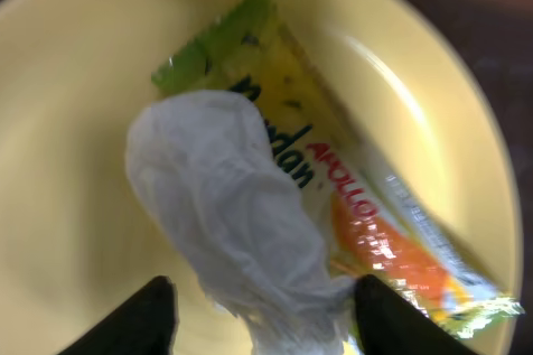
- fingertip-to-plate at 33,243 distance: 2.7 inches
